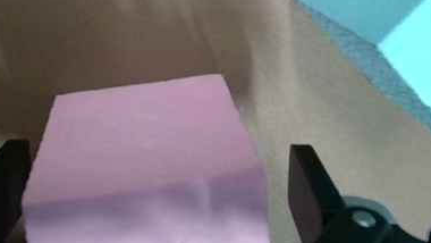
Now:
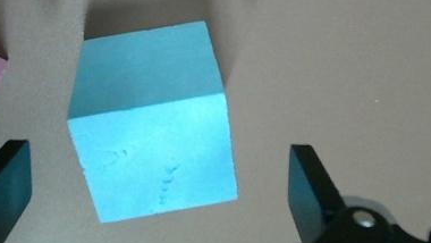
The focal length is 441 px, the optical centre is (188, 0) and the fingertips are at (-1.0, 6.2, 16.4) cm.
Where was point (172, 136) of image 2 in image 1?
out of view
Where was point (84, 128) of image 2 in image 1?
[404, 46]
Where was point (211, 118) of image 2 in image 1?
out of view
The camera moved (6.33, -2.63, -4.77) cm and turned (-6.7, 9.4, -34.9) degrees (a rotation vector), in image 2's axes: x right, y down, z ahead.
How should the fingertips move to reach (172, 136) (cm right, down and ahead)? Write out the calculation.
In image 1: out of view, so can't triangulate
Depth ≈ 17.2 cm
Right of the camera = (x − centre x) × depth / focal length = (172 − 188) × 17.2 / 441 = -0.6 cm
Down from the camera = (y − centre y) × depth / focal length = (136 − 0) × 17.2 / 441 = 5.3 cm
From the fingertips = (right, down, depth) − fingertips = (-0.6, 5.3, 17.2) − (-1.0, 6.2, 16.4) = (0.4, -0.9, 0.8) cm
Would closing now pinch that exact spot? maybe
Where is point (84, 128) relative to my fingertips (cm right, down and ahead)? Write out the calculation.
In image 1: (404, 46)
Lens distortion: small
Without the rotation = (404, 46) rotated by (6.7, -9.4, 34.9) degrees = (277, 82)
Shift in x = 277 − 84 = 193 px
Pixels from centre = 277 − 188 = 89 px
Depth = (focal length × move right − pixels from centre × move ahead) / shift = (441 × 6.33 − 89 × (-4.77)) / 193 = (2791.53 − (-424.53)) / 193 = 3216.06 / 193 = 16.7 cm
Right of the camera = (x − centre x) × depth / focal length = (84 − 188) × 16.7 / 441 = -3.9 cm
Down from the camera = (y − centre y) × depth / focal length = (128 − 0) × 16.7 / 441 = 4.8 cm
From the fingertips = (right, down, depth) − fingertips = (-3.9, 4.8, 16.7) − (-1.0, 6.2, 16.4) = (-2.9, -1.4, 0.3) cm
Would closing now pinch that exact spot? maybe
